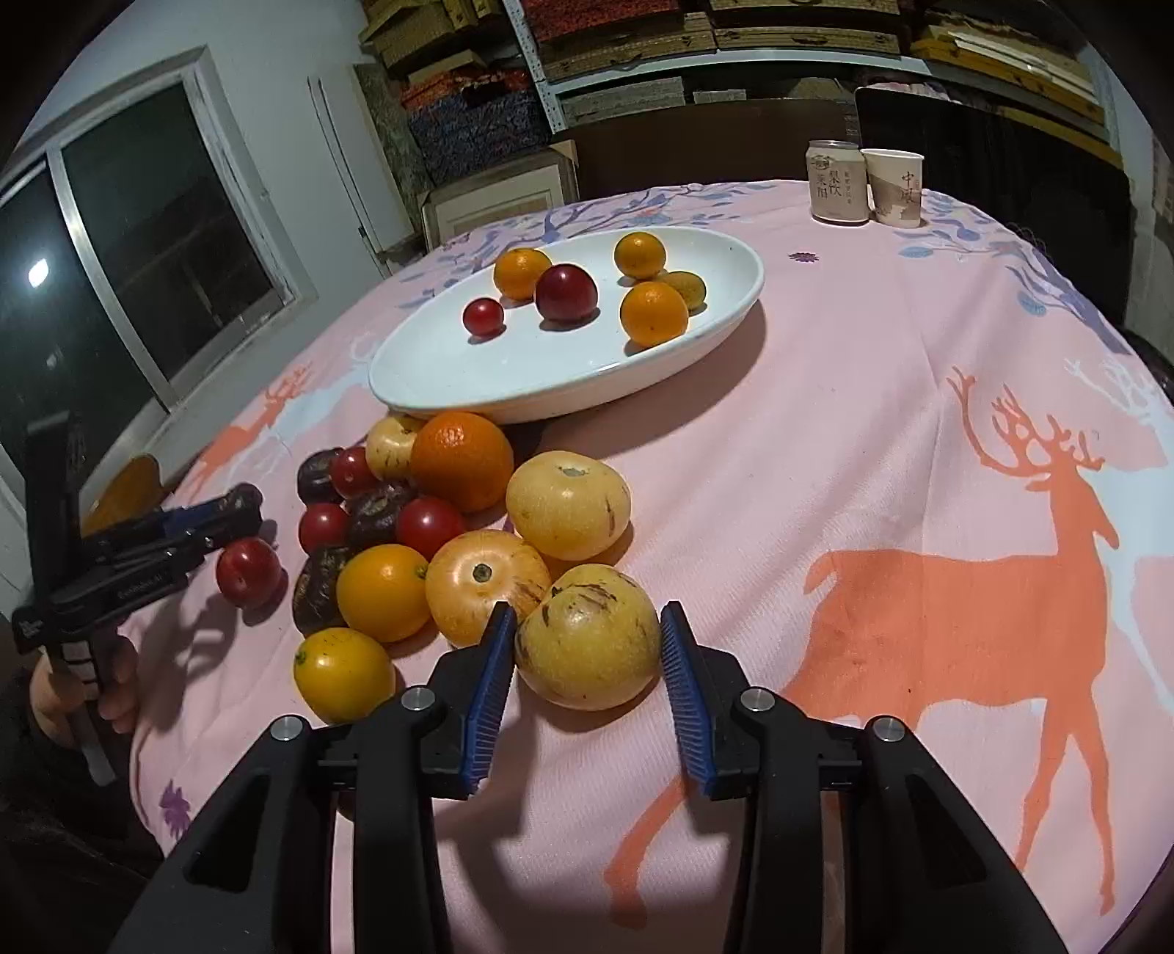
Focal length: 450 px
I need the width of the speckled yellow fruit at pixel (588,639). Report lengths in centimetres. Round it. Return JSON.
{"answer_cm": 4}

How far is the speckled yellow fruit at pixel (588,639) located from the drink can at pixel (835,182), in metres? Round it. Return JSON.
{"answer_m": 0.48}

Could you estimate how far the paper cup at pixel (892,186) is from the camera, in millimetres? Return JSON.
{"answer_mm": 295}

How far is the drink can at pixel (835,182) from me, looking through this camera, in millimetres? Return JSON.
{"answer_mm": 317}

